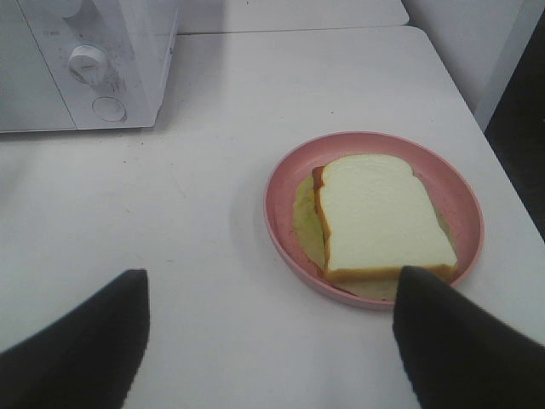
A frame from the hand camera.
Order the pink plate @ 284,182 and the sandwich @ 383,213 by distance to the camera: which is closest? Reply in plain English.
Of the pink plate @ 284,182 and the sandwich @ 383,213, the camera is closer to the sandwich.
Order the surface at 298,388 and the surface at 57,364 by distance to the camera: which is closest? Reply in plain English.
Of the surface at 298,388 and the surface at 57,364, the camera is closer to the surface at 57,364.
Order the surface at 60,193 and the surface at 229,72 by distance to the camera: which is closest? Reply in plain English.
Of the surface at 60,193 and the surface at 229,72, the camera is closer to the surface at 60,193.
